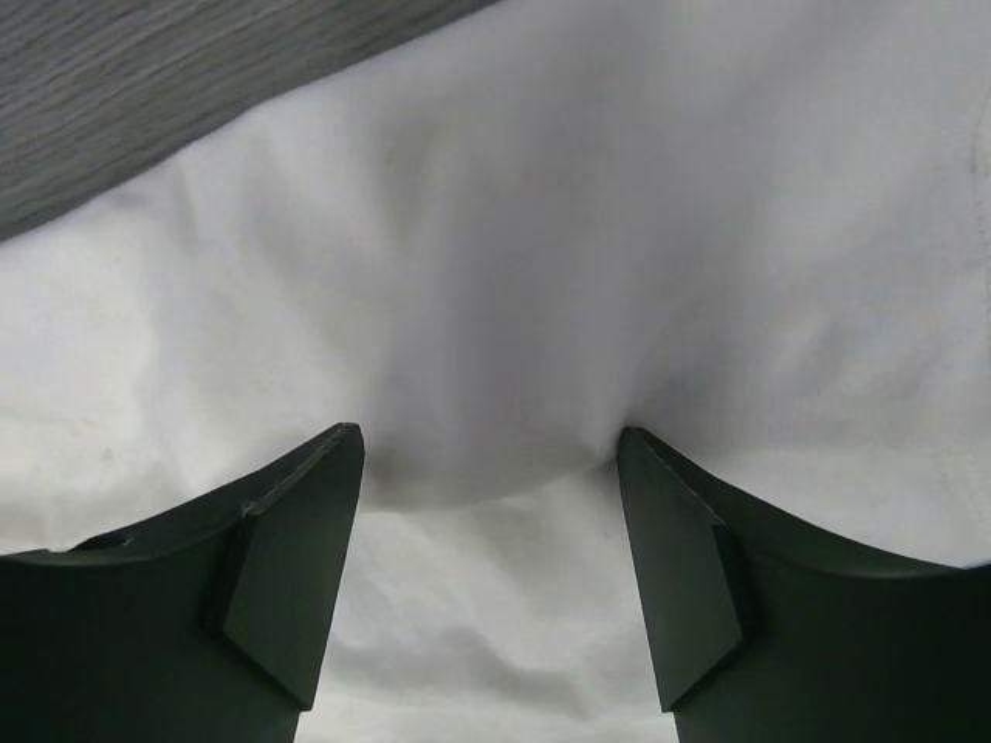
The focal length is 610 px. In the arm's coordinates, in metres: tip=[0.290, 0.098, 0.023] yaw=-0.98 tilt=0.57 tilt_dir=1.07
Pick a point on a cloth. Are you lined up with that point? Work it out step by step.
Cloth: pixel (559, 223)
Where the gripper would land: (496, 428)
Gap right in the image ~ 0.013 m
Gap up in the image ~ 0.052 m
Image right, in the arm's axes = (cos(yaw), sin(yaw)) = (cos(-0.98), sin(-0.98)) = (0.557, -0.830)
Image up, in the arm's axes = (-sin(yaw), cos(yaw)) = (0.830, 0.557)
Move = gap right * image right + gap up * image up = 0.013 * (0.557, -0.830) + 0.052 * (0.830, 0.557) = (0.050, 0.018) m
Target = tip + move = (0.290, 0.098) + (0.050, 0.018) = (0.340, 0.116) m
Distance to move = sqrt(0.050**2 + 0.018**2) = 0.053 m
Lined up (within 0.02 m)? 0.053 >= 0.02, so no
